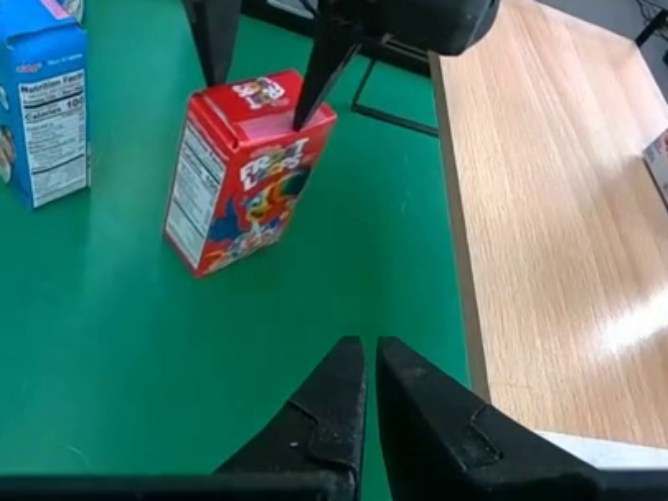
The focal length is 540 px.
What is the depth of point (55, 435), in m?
0.272
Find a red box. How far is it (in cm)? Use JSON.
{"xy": [246, 159], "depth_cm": 27.3}
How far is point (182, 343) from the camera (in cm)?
32.2
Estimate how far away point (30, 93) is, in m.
0.265
